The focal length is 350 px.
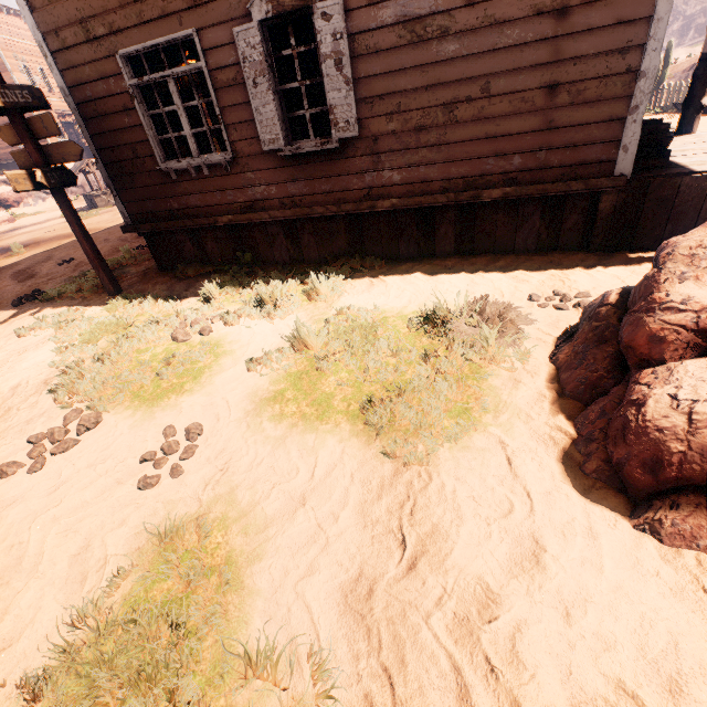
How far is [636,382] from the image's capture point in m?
2.17

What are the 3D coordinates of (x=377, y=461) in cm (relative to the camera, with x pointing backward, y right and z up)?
(-251, 17, -76)

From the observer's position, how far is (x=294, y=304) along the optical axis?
15.6 ft

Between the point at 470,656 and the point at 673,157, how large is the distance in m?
6.47

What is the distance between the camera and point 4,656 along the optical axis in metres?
1.84

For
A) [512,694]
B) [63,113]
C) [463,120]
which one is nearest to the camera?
[512,694]

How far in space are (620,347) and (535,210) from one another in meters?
3.22

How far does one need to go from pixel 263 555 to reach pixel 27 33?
4876 cm

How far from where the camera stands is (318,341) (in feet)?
12.4

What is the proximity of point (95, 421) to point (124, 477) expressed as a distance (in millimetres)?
917

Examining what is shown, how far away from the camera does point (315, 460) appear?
2.61 m

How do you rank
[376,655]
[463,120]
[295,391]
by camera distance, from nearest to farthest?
1. [376,655]
2. [295,391]
3. [463,120]

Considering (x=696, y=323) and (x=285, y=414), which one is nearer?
(x=696, y=323)

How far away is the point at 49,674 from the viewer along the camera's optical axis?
1.72 metres

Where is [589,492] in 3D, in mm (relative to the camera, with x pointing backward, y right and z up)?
(-2117, 1413, -830)

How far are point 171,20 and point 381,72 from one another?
2.92 m

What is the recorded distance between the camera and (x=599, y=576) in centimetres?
174

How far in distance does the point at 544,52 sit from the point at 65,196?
6886 millimetres

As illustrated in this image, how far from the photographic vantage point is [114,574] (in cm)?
210

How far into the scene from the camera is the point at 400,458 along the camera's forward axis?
2.49 metres

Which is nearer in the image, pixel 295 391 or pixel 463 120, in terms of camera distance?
pixel 295 391

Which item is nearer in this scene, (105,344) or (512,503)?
(512,503)

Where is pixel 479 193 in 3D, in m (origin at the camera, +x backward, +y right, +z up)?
(-4.77, 1.71, 2.16)
